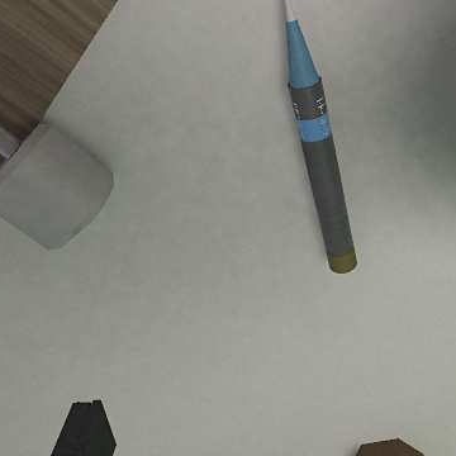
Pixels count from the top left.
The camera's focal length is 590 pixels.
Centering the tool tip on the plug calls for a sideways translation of 82 millimeters to the left.
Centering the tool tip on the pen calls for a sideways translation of 2 millimeters to the left.
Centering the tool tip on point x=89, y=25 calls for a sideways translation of 67 millimeters to the left.
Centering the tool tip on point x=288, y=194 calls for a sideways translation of 12 millimeters to the left.
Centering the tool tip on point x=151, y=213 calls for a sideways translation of 60 millimeters to the left.
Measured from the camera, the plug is 167 millimeters away.
